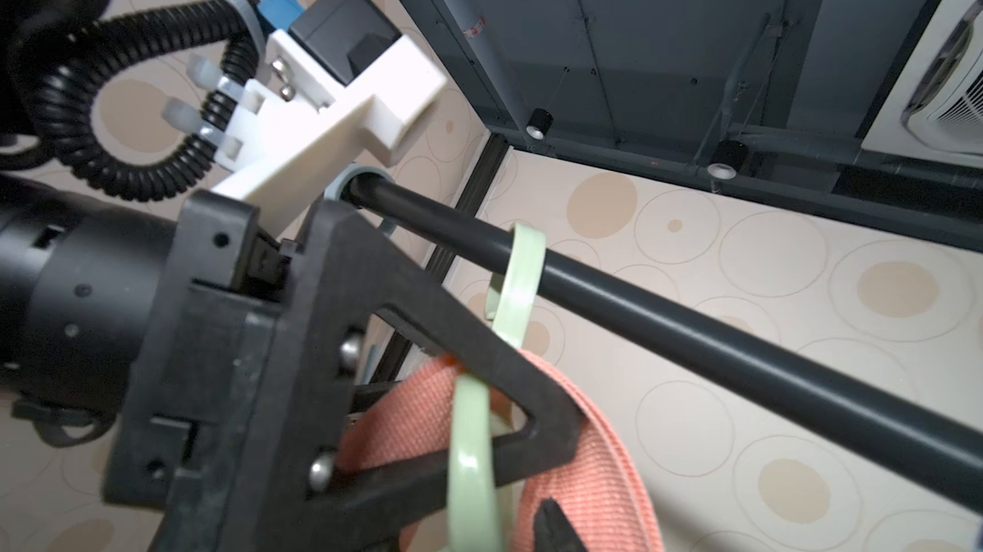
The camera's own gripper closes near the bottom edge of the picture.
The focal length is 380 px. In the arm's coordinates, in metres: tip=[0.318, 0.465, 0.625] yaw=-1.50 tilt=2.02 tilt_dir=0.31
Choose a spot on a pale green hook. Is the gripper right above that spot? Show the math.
Pale green hook: pixel (470, 480)
Going straight down, the gripper lands at: (467, 523)
Error right in the image ≈ -0.006 m
Error up in the image ≈ -0.011 m (as if seen from straight overhead; perspective puts the point's pixel above the landing spot)
Image right, in the arm's axes = (cos(yaw), sin(yaw)) = (cos(-1.50), sin(-1.50)) = (0.071, -0.997)
Image up, in the arm's axes = (-sin(yaw), cos(yaw)) = (0.997, 0.071)
Move = error right × image right + error up × image up = -0.006 × (0.071, -0.997) + (-0.011) × (0.997, 0.071) = (-0.011, 0.005) m
Target = tip + move = (0.318, 0.465) + (-0.011, 0.005) = (0.307, 0.470) m
Distance to move = √((-0.011)² + 0.005²) = 0.012 m
Lined up (within 0.02 m)? 0.012 < 0.02, so yes
